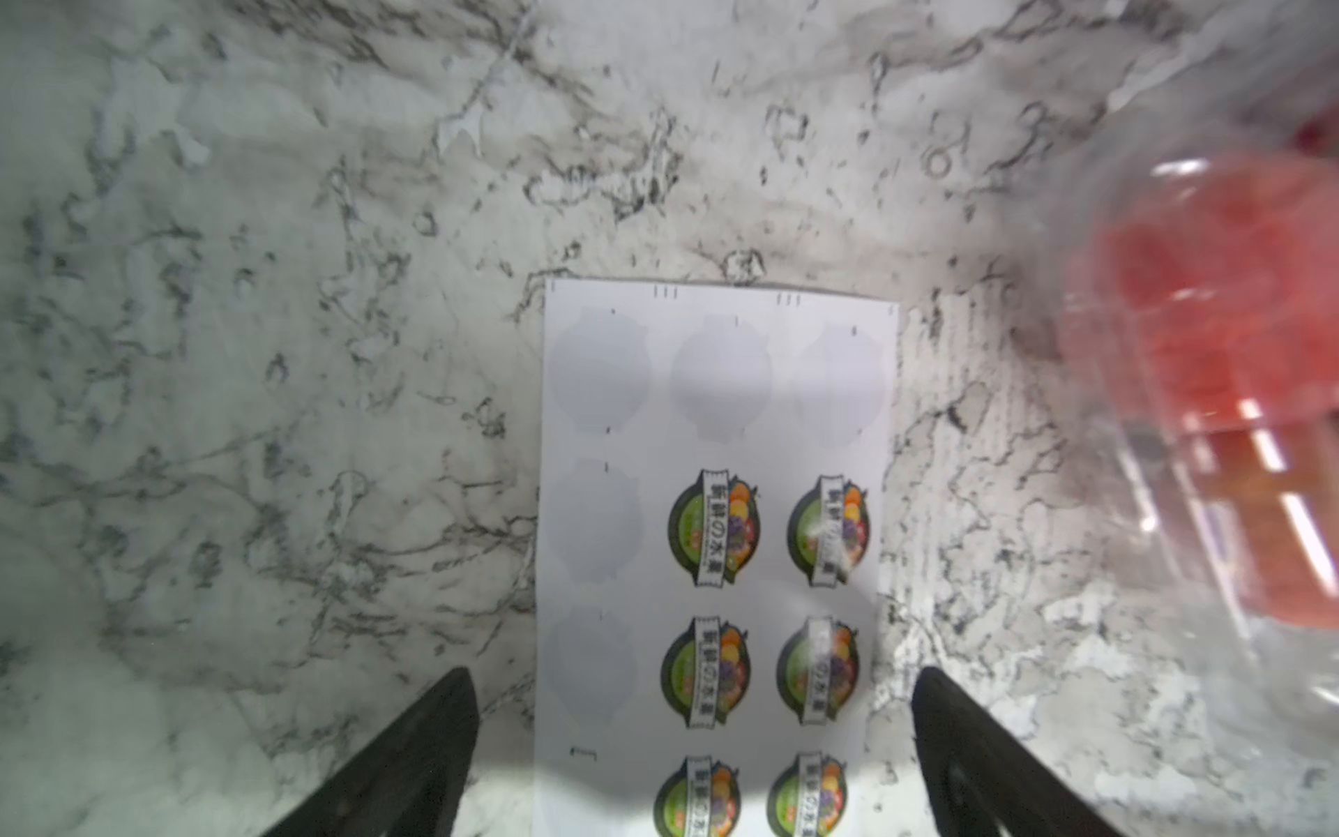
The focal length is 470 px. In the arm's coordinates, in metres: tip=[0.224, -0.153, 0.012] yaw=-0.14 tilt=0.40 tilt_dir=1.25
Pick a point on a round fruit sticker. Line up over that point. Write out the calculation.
Round fruit sticker: at (704, 669)
Spot straight below the gripper: (683, 673)
Gap right in the image ≈ 0.005 m
Gap up in the image ≈ 0.001 m
Image right, in the arm's axes = (cos(yaw), sin(yaw)) = (cos(-0.14), sin(-0.14)) = (0.990, -0.140)
Image up, in the arm's axes = (-sin(yaw), cos(yaw)) = (0.140, 0.990)
Move = gap right × image right + gap up × image up = 0.005 × (0.990, -0.140) + 0.001 × (0.140, 0.990) = (0.005, 0.000) m
Goal = tip + move = (0.224, -0.153) + (0.005, 0.000) = (0.229, -0.153) m
Length of the move = √(0.005² + 0.000²) = 0.005 m
Lined up to begin with (within 0.02 m)? 0.005 < 0.02, so yes
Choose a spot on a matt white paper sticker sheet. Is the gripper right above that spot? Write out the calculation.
Matt white paper sticker sheet: at (718, 396)
Spot straight below the gripper: (683, 673)
Gap right in the image ≈ 0.008 m
Gap up in the image ≈ 0.057 m
Image right, in the arm's axes = (cos(yaw), sin(yaw)) = (cos(-0.14), sin(-0.14)) = (0.990, -0.140)
Image up, in the arm's axes = (-sin(yaw), cos(yaw)) = (0.140, 0.990)
Move = gap right × image right + gap up × image up = 0.008 × (0.990, -0.140) + 0.057 × (0.140, 0.990) = (0.016, 0.055) m
Goal = tip + move = (0.224, -0.153) + (0.016, 0.055) = (0.240, -0.098) m
Length of the move = √(0.016² + 0.055²) = 0.057 m
Lined up (within 0.02 m)? 0.057 ≥ 0.02, so no
